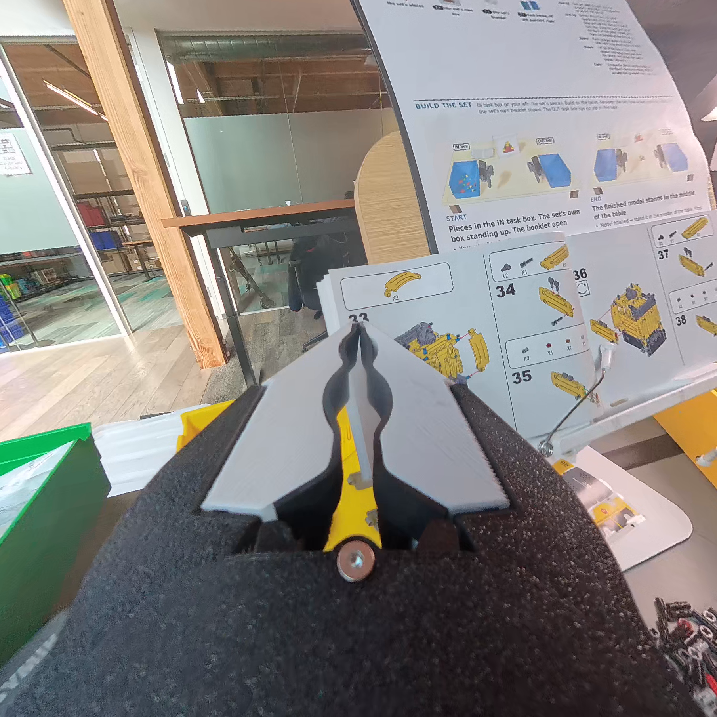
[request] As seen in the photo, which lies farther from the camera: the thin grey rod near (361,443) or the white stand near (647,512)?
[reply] the white stand
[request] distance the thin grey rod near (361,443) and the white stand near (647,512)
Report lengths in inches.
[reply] 13.4 in
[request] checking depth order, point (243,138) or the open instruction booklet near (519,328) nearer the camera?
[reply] the open instruction booklet near (519,328)
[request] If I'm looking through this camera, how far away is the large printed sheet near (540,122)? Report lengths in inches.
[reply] 9.3 in
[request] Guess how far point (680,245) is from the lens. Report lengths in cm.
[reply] 26.0 cm
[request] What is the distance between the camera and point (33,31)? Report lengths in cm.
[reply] 241.3 cm
